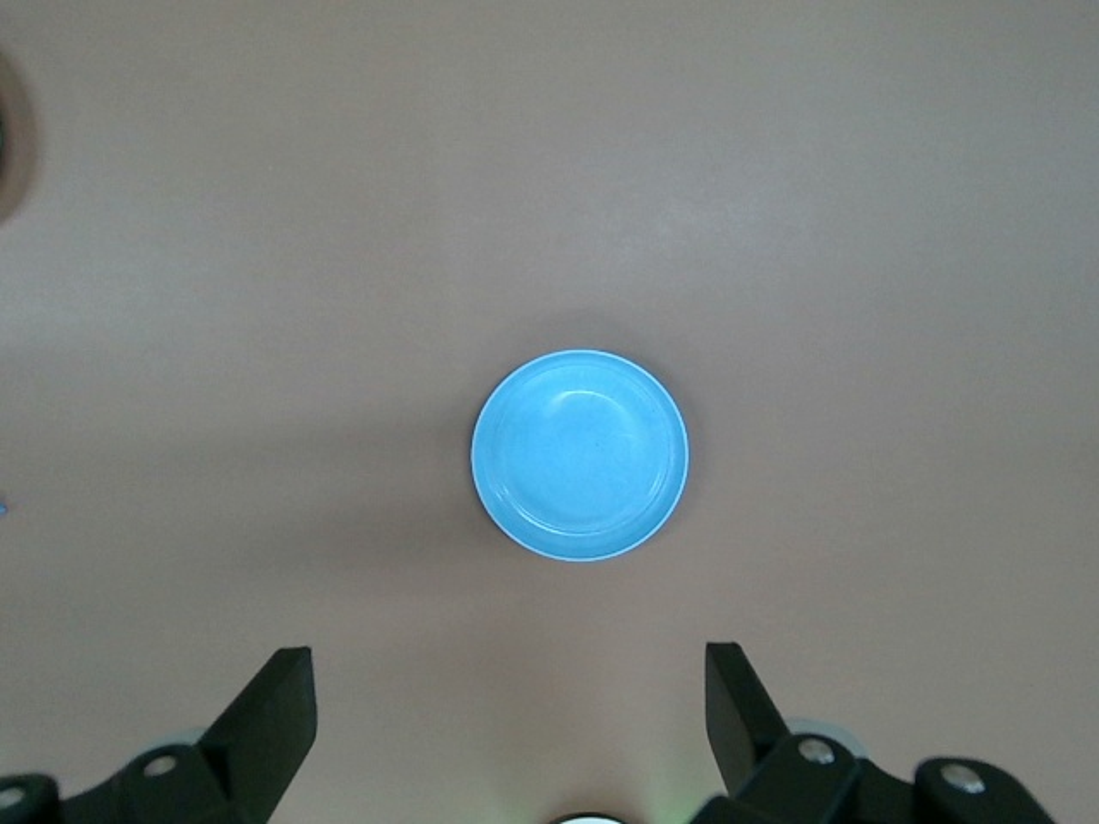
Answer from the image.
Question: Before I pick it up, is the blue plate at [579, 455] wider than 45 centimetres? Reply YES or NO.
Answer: NO

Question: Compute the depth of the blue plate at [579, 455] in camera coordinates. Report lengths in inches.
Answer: 24.6 inches

